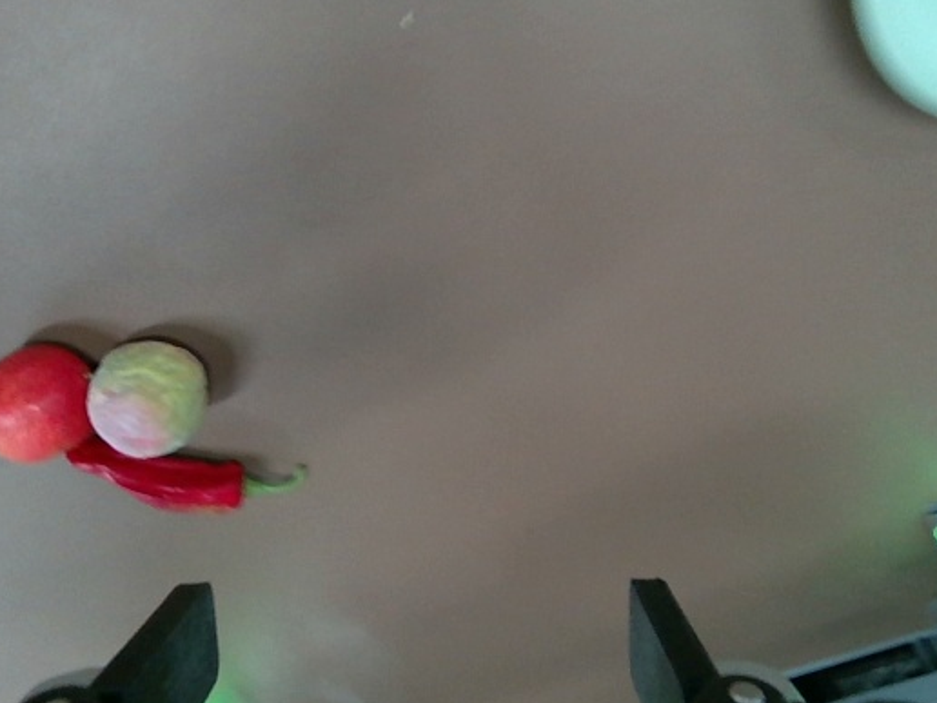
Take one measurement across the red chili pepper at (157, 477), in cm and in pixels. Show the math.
True size ≈ 12.7 cm
Opposite edges: (70, 462), (241, 492)
Apparent size = √((241 − 70)² + (492 − 462)²) = 174 px
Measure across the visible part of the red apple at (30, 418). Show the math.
True size ≈ 7.6 cm
Opposite edges: (28, 346), (32, 460)
Apparent size = √((32 − 28)² + (460 − 346)²) = 114 px
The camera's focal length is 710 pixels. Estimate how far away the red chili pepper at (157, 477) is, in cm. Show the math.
Distance from the camera = focal length × true size / apparent size = 710 × 12.7 / 174 = 51.8 cm
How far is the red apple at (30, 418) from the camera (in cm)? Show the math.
Distance from the camera = focal length × true size / apparent size = 710 × 7.6 / 114 = 47.3 cm
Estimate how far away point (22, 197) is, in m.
0.42
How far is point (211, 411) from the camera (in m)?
0.53
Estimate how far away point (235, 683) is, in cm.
75.8
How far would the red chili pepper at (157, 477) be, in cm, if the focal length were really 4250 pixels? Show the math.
Distance from the camera = focal length × true size / apparent size = 4250 × 12.7 / 174 = 310.2 cm
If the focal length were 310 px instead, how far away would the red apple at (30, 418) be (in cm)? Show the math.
Distance from the camera = focal length × true size / apparent size = 310 × 7.6 / 114 = 20.7 cm
